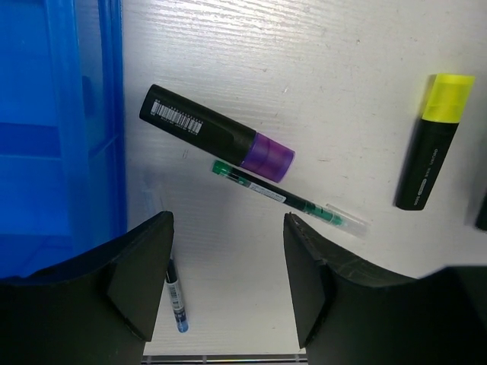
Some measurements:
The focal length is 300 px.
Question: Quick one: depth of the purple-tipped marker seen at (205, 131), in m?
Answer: approximately 0.194 m

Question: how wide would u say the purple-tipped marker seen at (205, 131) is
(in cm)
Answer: approximately 2.6 cm

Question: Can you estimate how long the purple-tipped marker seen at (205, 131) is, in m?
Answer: approximately 0.105 m

